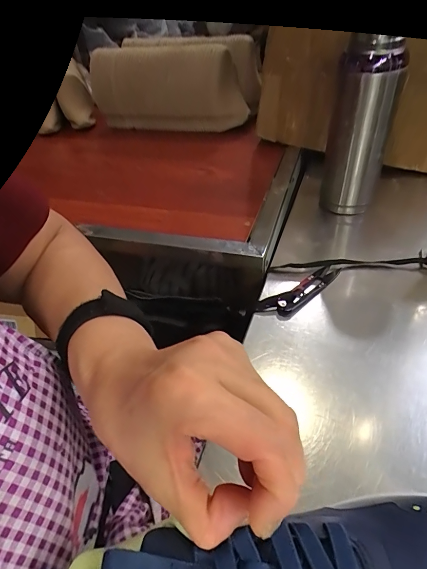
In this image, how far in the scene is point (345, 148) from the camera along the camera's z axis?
504mm

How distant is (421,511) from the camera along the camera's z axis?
161mm

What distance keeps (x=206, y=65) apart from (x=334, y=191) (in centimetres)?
32.6

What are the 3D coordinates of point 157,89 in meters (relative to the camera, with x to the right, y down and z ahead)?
(-0.111, -0.389, 0.705)

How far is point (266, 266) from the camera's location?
0.449m

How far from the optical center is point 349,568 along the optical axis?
143mm

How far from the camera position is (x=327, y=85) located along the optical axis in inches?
18.49

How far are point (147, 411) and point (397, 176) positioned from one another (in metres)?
0.652

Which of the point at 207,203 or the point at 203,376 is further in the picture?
the point at 207,203

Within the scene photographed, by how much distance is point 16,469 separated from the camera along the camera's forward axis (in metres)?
0.189

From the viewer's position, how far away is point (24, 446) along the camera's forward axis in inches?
7.60

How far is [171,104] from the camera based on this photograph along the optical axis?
710 mm

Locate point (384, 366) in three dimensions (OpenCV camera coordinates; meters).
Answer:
(0.166, 0.080, 0.343)

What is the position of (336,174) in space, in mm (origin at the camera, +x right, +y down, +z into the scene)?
(200, -179, 576)

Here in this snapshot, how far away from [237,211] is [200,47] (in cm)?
34.7

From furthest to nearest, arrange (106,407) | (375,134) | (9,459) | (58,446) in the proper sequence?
1. (375,134)
2. (58,446)
3. (9,459)
4. (106,407)

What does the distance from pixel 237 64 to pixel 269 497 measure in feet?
2.368

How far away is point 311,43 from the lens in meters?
0.487

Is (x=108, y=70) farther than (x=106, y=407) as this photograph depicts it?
Yes

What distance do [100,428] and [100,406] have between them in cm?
1.1

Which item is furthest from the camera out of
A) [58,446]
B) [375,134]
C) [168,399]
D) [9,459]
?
[375,134]

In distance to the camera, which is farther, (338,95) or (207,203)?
(207,203)

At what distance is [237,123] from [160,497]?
0.726 meters
